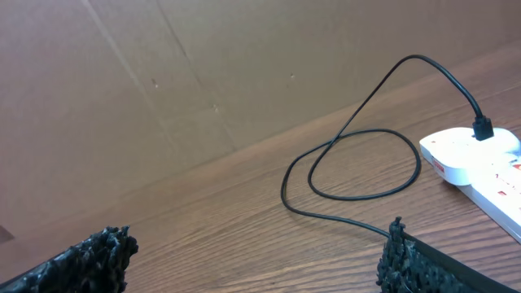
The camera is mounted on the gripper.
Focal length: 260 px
State the lateral offset of the black plug seen at 483,129 with respect to the gripper tips. Answer: For the black plug seen at 483,129: 218 millimeters right.
how far ahead along the gripper direction is the black plug seen at 483,129 Answer: Close to 167 millimeters.
